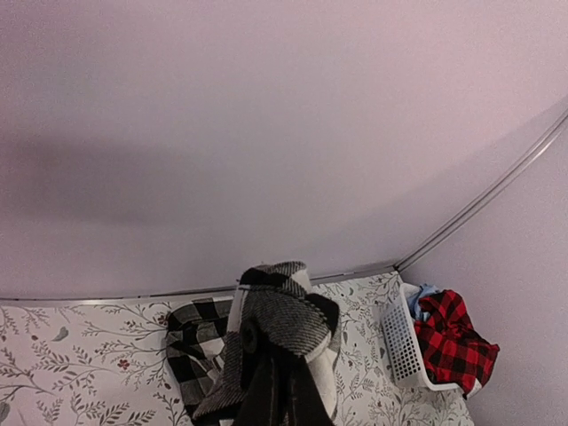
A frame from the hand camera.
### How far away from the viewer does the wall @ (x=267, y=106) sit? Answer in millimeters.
238 millimeters

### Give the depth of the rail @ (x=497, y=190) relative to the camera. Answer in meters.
0.716 meters

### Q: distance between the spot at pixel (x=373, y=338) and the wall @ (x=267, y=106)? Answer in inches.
23.4 inches

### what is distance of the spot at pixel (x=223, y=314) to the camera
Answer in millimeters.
458 millimeters

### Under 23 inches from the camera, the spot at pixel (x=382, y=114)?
yes

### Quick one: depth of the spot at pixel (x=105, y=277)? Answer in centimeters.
33.4 centimeters

